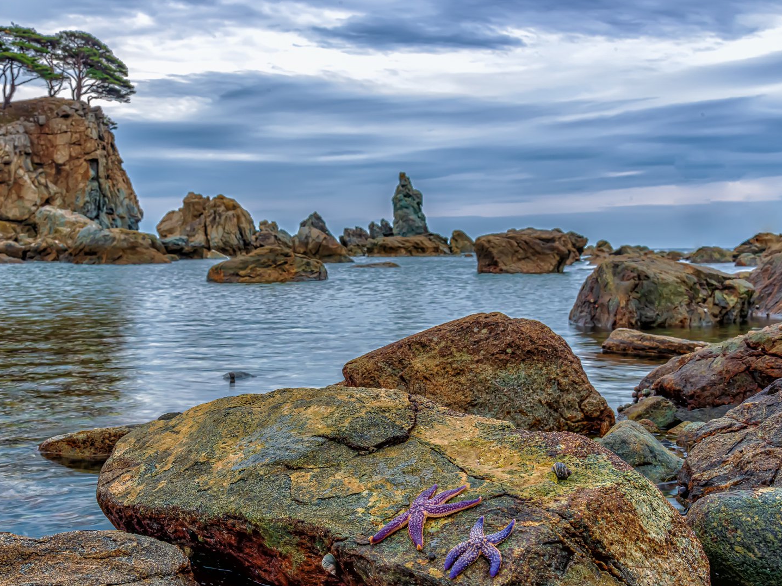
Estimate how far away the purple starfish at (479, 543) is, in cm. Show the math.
Endpoints: (449, 577), (514, 519)
Physical size ≈ 40.3 cm
Apparent size = √((514 − 449)² + (577 − 519)²) = 87 px
Focal length ≈ 710 px
Depth = focal length × physical size ÷ apparent size = 710 × 40.3 ÷ 87 = 328.9 cm
